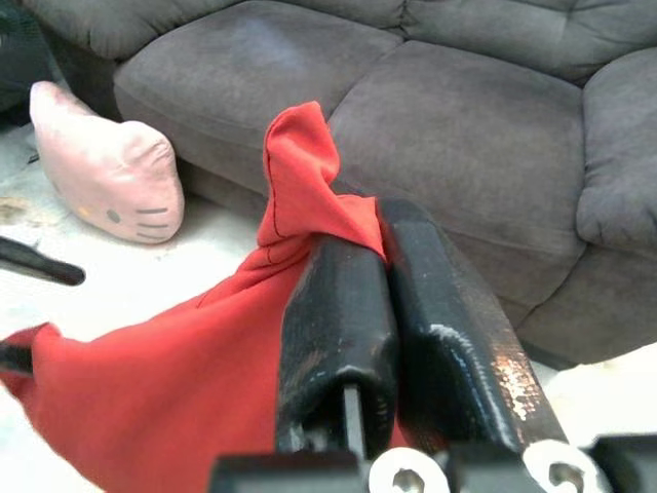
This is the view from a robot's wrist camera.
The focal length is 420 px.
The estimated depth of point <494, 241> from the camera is 71.4 cm.
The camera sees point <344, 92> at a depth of 85.6 cm.
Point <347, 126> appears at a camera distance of 79.8 cm.
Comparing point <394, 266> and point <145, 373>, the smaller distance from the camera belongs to point <394, 266>.
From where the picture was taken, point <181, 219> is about 107.7 cm away.
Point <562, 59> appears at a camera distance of 93.6 cm.
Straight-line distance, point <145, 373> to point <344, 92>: 82.0 cm.
